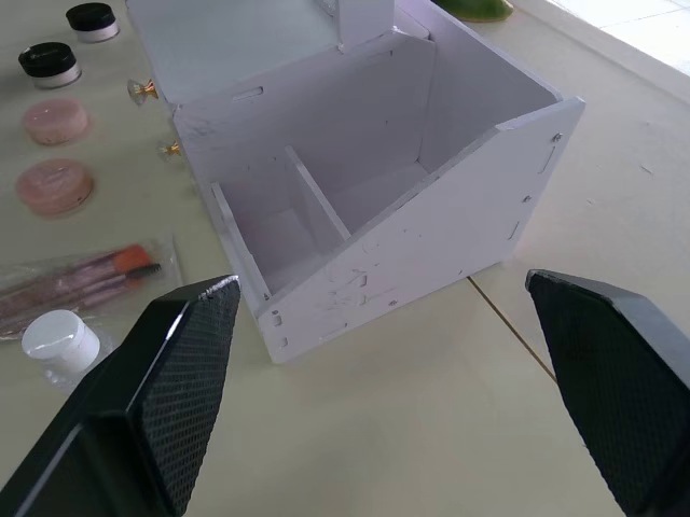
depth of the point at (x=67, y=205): 347 mm.
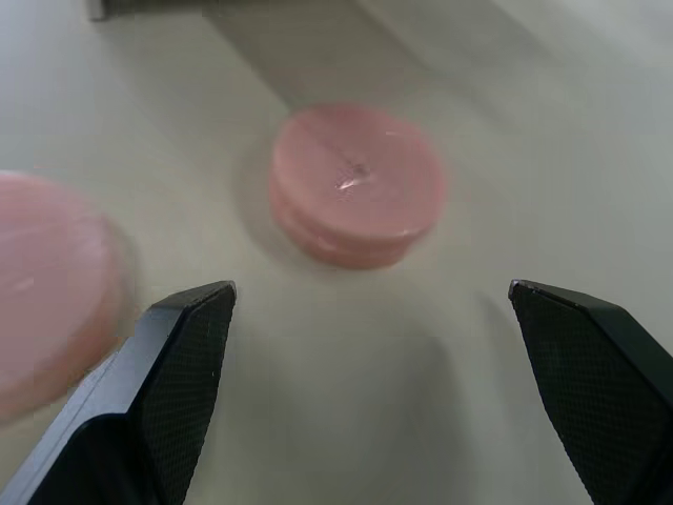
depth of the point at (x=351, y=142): 127 mm.
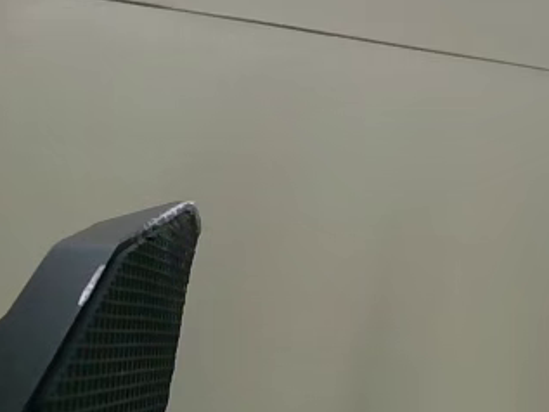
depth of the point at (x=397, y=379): 212 mm.
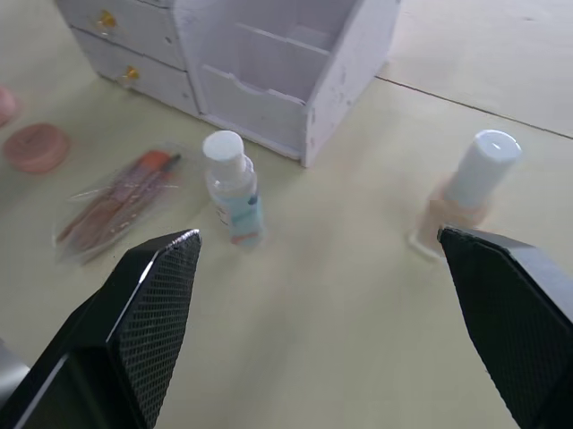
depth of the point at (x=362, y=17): 273 mm.
